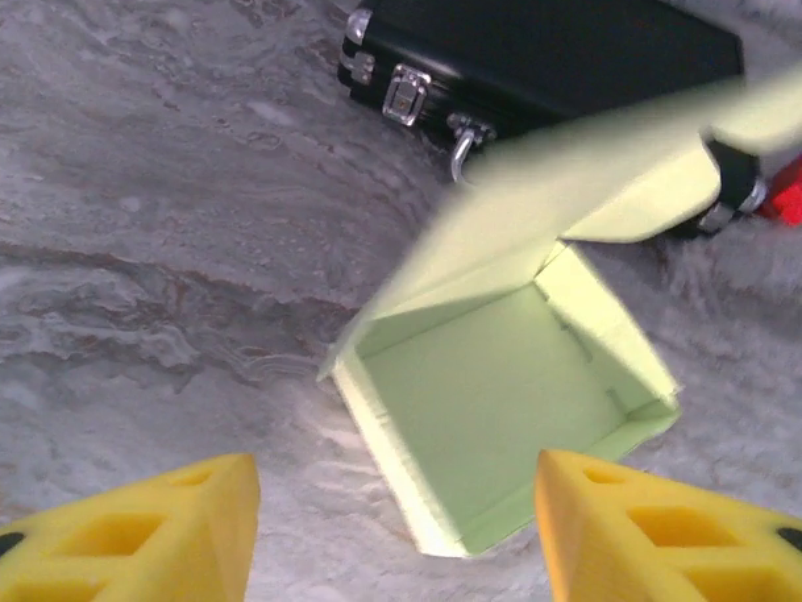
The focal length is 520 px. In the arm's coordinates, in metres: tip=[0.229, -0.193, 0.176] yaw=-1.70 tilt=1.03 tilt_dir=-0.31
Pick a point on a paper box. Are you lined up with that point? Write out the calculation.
Paper box: pixel (495, 352)
Going straight down, the gripper lands at: (292, 554)
Error right in the image ~ 0.104 m
Error up in the image ~ 0.105 m
Image right, in the arm's axes = (cos(yaw), sin(yaw)) = (cos(-1.70), sin(-1.70)) = (-0.129, -0.992)
Image up, in the arm's axes = (-sin(yaw), cos(yaw)) = (0.992, -0.129)
Move = error right * image right + error up * image up = 0.104 * (-0.129, -0.992) + 0.105 * (0.992, -0.129) = (0.091, -0.117) m
Goal = tip + move = (0.229, -0.193) + (0.091, -0.117) = (0.320, -0.310) m
Length of the move = sqrt(0.091**2 + (-0.117)**2) = 0.148 m
Lined up (within 0.02 m)? 0.148 >= 0.02, so no
